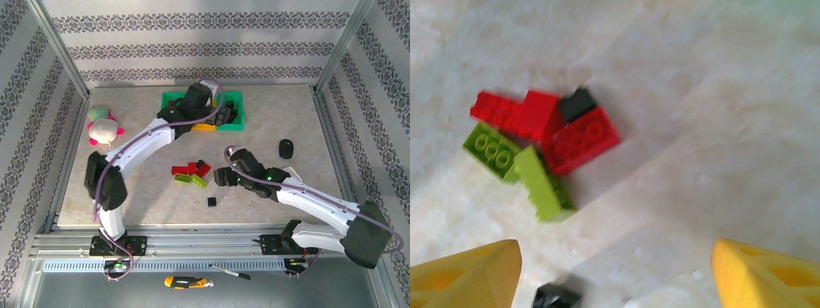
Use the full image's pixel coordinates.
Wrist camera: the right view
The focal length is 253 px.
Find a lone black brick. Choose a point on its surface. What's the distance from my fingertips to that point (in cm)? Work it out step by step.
Where the fingertips would meet: pixel (616, 251), depth ≈ 9.3 cm
Lone black brick: pixel (556, 297), depth ≈ 18.9 cm
Forward = object depth - fingertip depth = 18.9 - 9.3 = 9.6 cm
Right of the fingertips ≈ -4.5 cm
Down from the fingertips ≈ 7.1 cm
Straight-line distance = sqrt(forward^2 + right^2 + down^2) = sqrt(9.6^2 + (-4.5)^2 + 7.1^2) = 12.8 cm
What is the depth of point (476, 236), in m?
0.24
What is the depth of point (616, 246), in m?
0.21
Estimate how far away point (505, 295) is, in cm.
8.2
